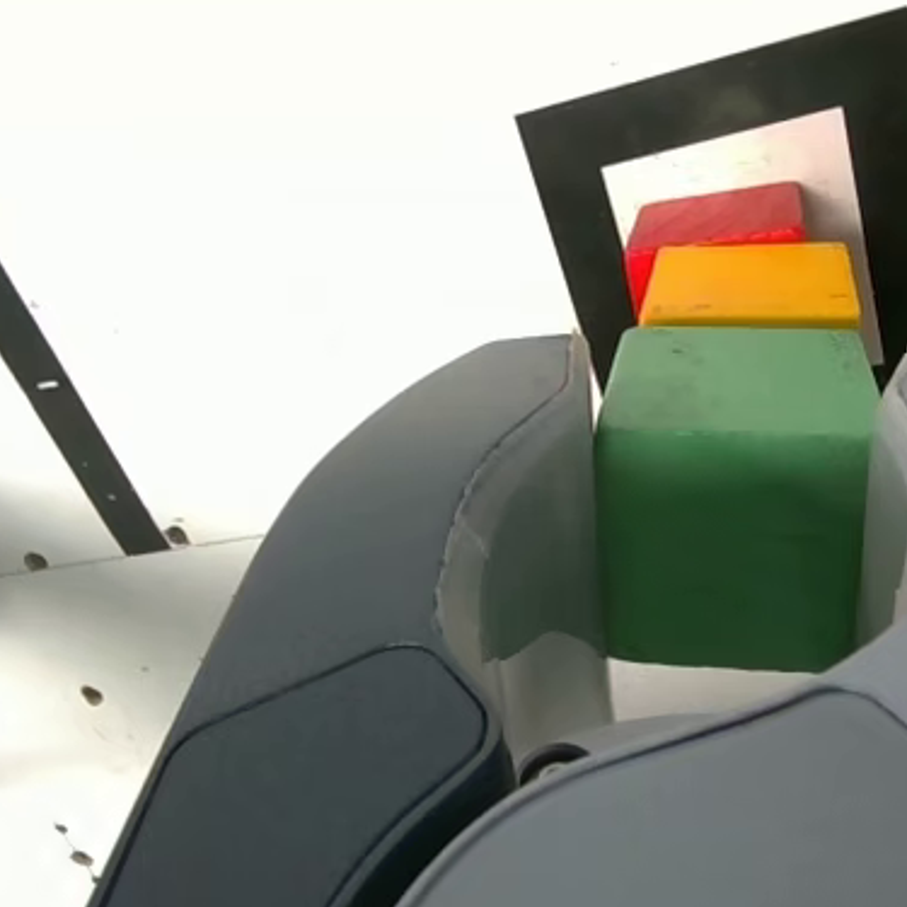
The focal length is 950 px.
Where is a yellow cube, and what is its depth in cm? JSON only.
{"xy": [702, 284], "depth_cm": 18.6}
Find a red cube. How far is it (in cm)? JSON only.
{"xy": [760, 214], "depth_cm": 22.0}
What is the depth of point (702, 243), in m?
0.210
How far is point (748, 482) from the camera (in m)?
0.116
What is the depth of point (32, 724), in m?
0.397
